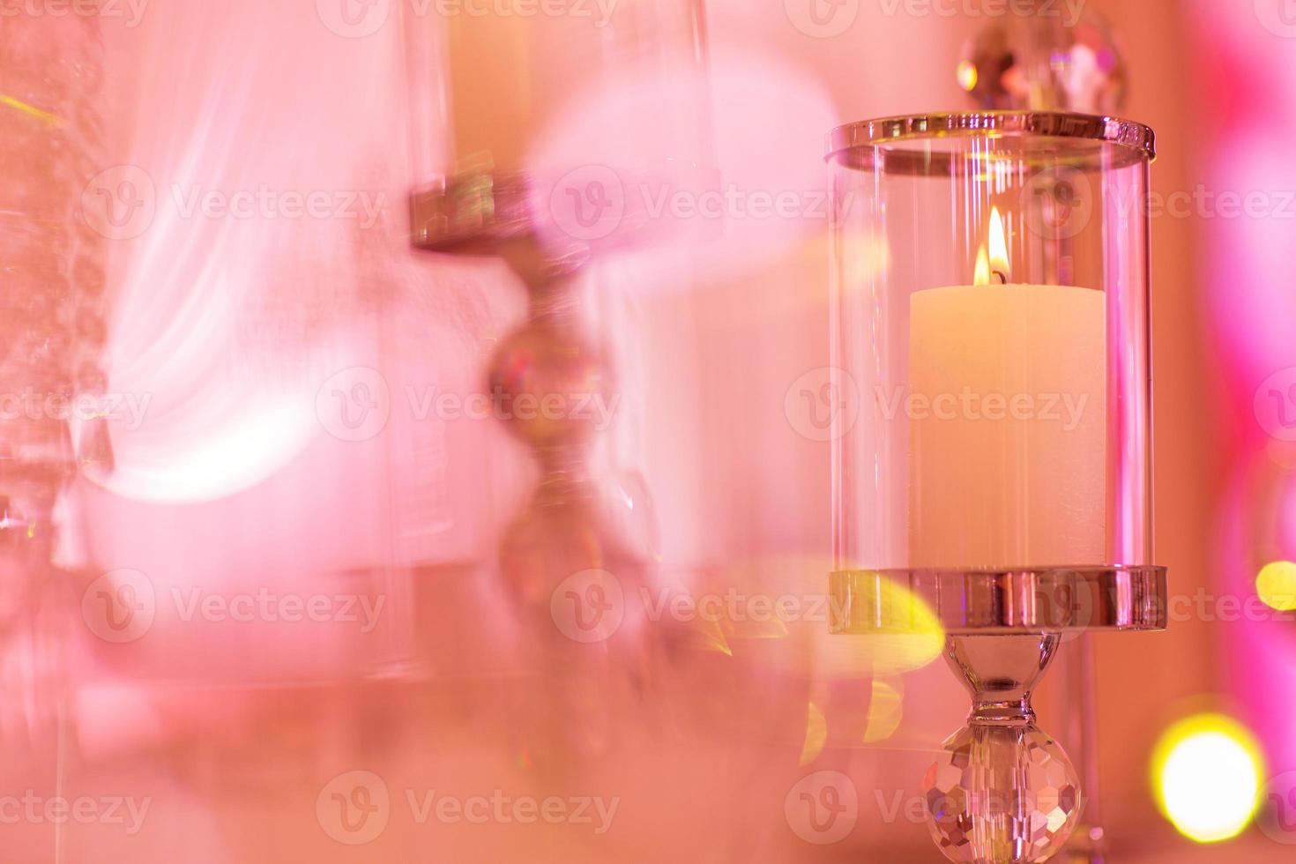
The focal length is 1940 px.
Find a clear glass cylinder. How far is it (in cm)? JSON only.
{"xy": [990, 345], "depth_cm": 67.7}
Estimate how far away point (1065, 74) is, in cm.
84.9
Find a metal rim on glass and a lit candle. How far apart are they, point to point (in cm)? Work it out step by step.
Metal rim on glass: pixel (998, 600), depth: about 66.0 cm
Lit candle: pixel (1006, 420), depth: about 67.7 cm
Offset in the image plane: about 6.2 cm
Depth offset = 67.7 - 66.0 = 1.7 cm
Total distance = sqrt(offset in the image plane^2 + depth offset^2) = sqrt(6.2^2 + 1.7^2) = 6.4 cm
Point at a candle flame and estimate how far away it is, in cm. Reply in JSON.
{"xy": [994, 256], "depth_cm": 71.9}
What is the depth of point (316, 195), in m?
0.80
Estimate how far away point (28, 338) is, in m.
0.78
